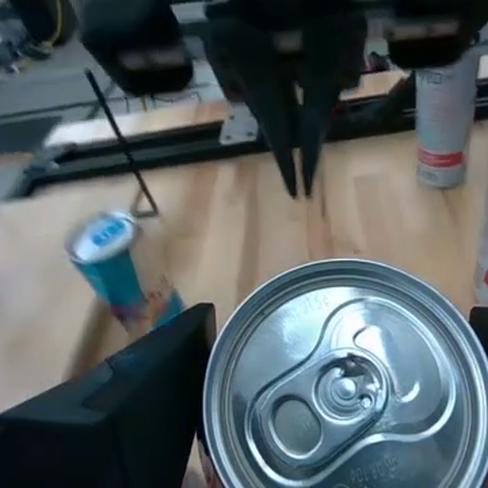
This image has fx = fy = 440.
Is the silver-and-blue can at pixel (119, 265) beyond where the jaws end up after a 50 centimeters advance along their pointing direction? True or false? false
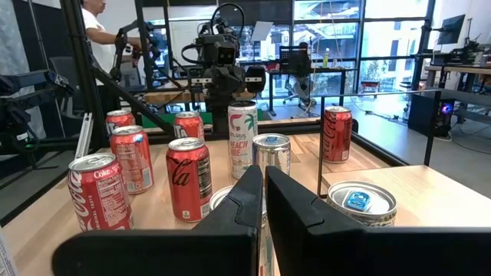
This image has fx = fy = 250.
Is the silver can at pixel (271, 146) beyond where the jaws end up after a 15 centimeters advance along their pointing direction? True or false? true
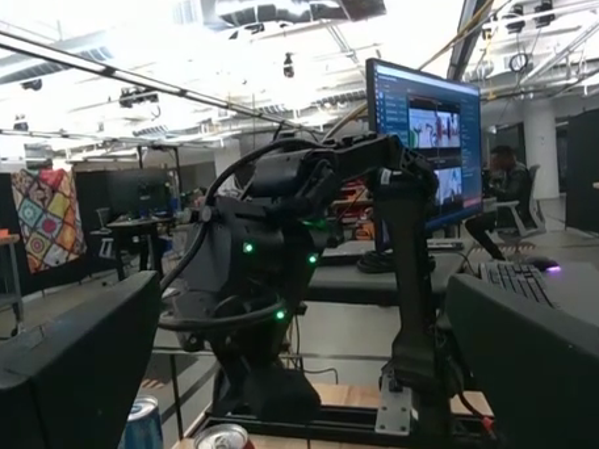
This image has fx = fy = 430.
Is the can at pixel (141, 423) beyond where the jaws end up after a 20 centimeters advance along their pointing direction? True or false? true
